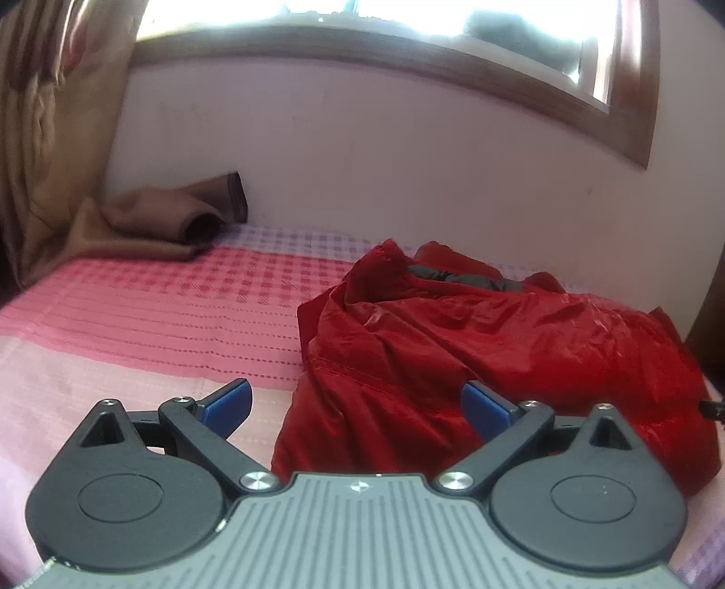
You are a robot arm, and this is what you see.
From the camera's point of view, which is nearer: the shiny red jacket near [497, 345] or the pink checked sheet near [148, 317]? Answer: shiny red jacket
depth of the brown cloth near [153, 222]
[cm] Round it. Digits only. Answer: 43
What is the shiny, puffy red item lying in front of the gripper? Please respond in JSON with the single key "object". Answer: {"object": "jacket"}
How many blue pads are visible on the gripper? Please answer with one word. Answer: Two
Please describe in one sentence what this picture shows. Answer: A gripper with dark grey fingers is positioned before a puffy red garment lying on a pink and white checked sheet, with brown fabric to the left and a wood-framed window above.
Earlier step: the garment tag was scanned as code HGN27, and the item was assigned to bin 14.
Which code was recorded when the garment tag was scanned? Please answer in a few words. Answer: The code was HGN27.
